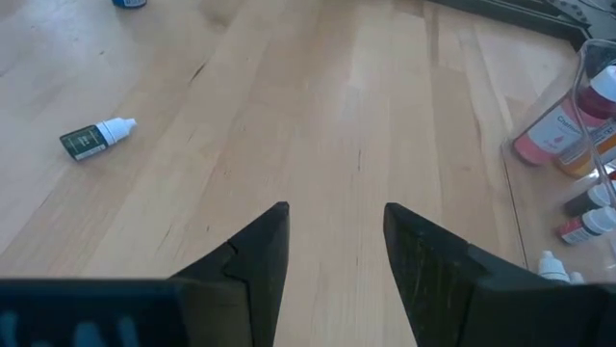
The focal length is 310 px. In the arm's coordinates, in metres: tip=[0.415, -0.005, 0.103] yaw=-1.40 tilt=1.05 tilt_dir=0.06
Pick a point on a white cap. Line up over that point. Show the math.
White cap: pixel (603, 81)
Going straight down, the gripper lands at: (290, 310)
Error right in the picture ~ 0.210 m
Error up in the picture ~ 0.139 m
Picture right, in the arm's axes = (cos(yaw), sin(yaw)) = (cos(-1.40), sin(-1.40)) = (0.170, -0.985)
Picture up, in the arm's axes = (-sin(yaw), cos(yaw)) = (0.985, 0.170)
Move = error right * picture right + error up * picture up = 0.210 * (0.170, -0.985) + 0.139 * (0.985, 0.170) = (0.173, -0.183) m
Goal = tip + move = (0.415, -0.005) + (0.173, -0.183) = (0.588, -0.188) m
Distance to move = sqrt(0.173**2 + (-0.183)**2) = 0.252 m
Lined up before moving (within 0.02 m)? 0.252 >= 0.02, so no
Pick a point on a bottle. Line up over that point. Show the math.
Bottle: pixel (94, 138)
Going straight down, the gripper lands at: (290, 310)
Error right in the picture ~ -0.145 m
Error up in the picture ~ 0.100 m
Picture right, in the arm's axes = (cos(yaw), sin(yaw)) = (cos(-1.40), sin(-1.40)) = (0.170, -0.985)
Picture up, in the arm's axes = (-sin(yaw), cos(yaw)) = (0.985, 0.170)
Move = error right * picture right + error up * picture up = -0.145 * (0.170, -0.985) + 0.100 * (0.985, 0.170) = (0.074, 0.160) m
Goal = tip + move = (0.415, -0.005) + (0.074, 0.160) = (0.489, 0.155) m
Distance to move = sqrt(0.074**2 + 0.160**2) = 0.176 m
Lined up before moving (within 0.02 m)? 0.176 >= 0.02, so no
